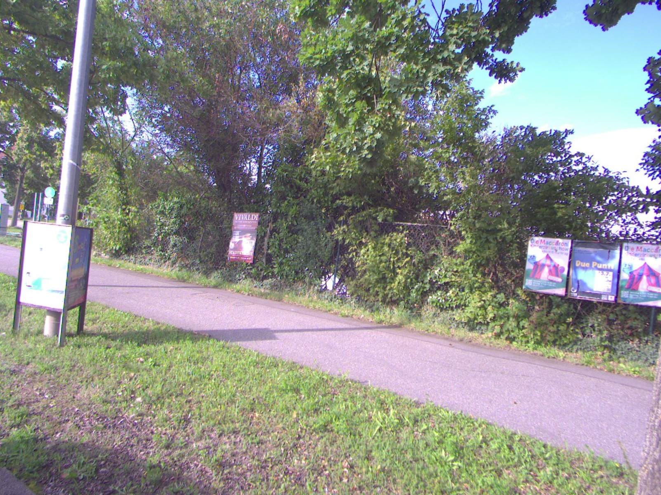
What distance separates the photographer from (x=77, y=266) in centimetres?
449

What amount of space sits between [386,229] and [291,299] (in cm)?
246

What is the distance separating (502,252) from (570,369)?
2.11m

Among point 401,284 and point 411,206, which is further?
point 411,206

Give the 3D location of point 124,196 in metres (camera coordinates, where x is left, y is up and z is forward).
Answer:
(6.30, 1.50, 12.45)

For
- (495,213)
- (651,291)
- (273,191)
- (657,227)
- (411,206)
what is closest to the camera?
(651,291)

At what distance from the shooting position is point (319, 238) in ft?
29.0

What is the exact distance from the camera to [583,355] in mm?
6179

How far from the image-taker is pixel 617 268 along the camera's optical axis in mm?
6096

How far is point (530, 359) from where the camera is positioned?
581 centimetres

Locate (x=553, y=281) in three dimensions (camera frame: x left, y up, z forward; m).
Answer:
(-3.55, -0.53, 6.53)

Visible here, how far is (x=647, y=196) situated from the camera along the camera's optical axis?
6.04 meters

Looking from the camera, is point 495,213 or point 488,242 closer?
point 488,242

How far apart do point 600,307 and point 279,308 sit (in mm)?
5412

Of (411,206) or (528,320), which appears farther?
(411,206)

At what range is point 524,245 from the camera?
7281 millimetres

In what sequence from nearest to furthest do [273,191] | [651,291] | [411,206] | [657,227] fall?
[651,291], [657,227], [411,206], [273,191]

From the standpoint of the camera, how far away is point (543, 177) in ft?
21.7

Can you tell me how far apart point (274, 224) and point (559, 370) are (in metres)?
6.43

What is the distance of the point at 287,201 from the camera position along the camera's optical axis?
952 cm

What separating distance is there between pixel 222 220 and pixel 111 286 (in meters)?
3.24

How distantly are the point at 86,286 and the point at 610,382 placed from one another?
654 cm

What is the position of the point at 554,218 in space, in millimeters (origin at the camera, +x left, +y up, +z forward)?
(-4182, 529, 7686)
